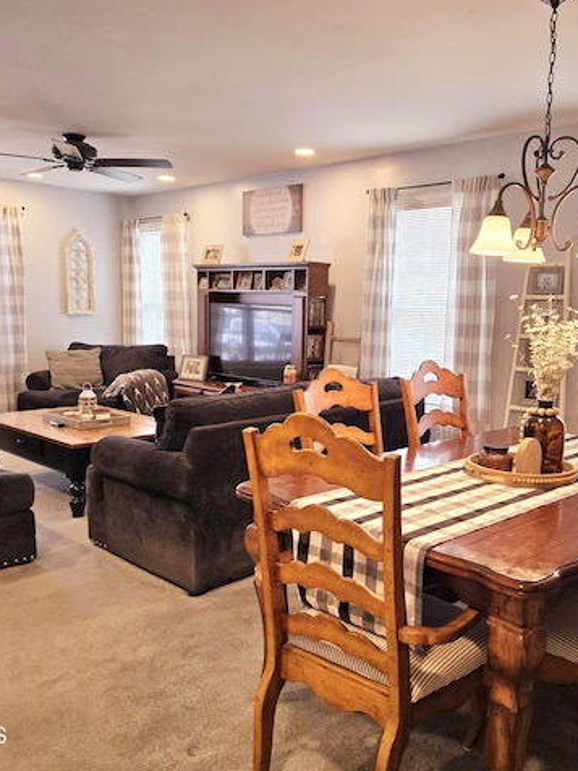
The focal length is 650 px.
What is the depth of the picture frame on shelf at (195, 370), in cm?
631.6
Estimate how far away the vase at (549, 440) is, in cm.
223.8
